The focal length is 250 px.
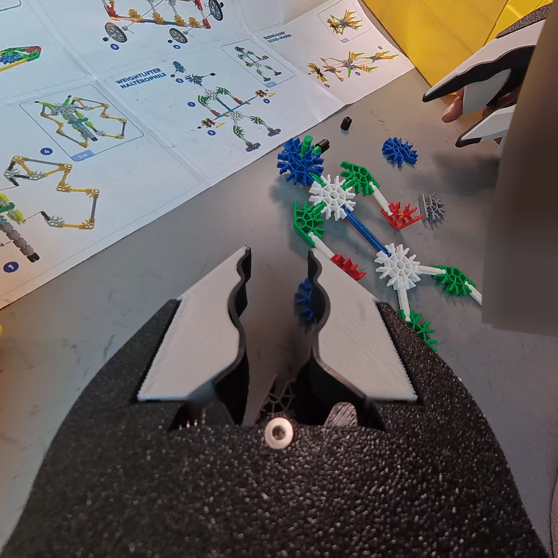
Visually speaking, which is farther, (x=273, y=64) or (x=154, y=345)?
(x=273, y=64)

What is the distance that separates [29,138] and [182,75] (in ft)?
0.464

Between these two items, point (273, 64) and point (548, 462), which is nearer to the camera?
point (548, 462)

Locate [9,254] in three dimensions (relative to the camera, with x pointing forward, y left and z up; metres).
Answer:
(0.146, 0.156, 0.014)

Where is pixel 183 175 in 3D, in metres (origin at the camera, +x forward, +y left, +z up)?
(0.194, 0.074, 0.081)

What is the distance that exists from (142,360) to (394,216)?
0.212 meters

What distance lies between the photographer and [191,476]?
1.82 inches

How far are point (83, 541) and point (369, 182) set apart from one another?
23.2 cm

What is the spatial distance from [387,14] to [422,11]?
0.072 metres

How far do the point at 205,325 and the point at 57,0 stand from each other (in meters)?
0.317

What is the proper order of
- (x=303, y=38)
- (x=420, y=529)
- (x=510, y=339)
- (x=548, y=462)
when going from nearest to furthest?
(x=420, y=529), (x=548, y=462), (x=510, y=339), (x=303, y=38)

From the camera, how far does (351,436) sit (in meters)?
0.052

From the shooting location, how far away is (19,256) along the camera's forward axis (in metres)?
0.147

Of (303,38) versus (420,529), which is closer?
(420,529)

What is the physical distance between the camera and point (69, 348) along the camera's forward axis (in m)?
0.135

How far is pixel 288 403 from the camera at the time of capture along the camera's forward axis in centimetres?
14.4

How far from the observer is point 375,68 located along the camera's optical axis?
1.044 ft

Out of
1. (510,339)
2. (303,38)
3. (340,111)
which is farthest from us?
(303,38)

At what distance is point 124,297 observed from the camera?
0.494 feet

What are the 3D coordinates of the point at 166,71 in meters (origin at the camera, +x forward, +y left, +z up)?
(0.234, 0.107, 0.196)

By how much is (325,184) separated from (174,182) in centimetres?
11.8

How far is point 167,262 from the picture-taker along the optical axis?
165mm

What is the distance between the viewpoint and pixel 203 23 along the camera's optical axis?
265mm
